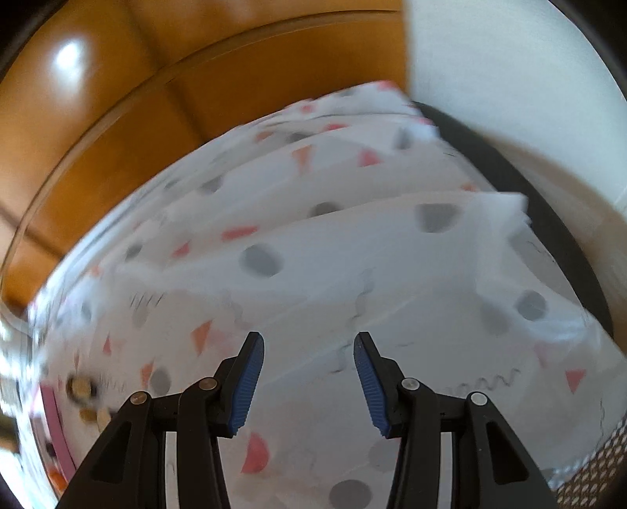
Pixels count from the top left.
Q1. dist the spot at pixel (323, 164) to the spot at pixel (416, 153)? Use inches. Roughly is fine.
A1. 5 inches.

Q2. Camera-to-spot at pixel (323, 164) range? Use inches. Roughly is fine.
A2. 10 inches.

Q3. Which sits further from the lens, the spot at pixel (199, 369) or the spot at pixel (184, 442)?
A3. The spot at pixel (199, 369).

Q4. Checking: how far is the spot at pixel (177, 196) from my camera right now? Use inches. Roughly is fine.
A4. 11 inches.

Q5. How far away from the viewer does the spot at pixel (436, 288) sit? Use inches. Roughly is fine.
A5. 7 inches.

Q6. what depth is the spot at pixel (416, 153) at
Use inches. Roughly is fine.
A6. 10 inches.

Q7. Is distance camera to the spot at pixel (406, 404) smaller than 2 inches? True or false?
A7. False.

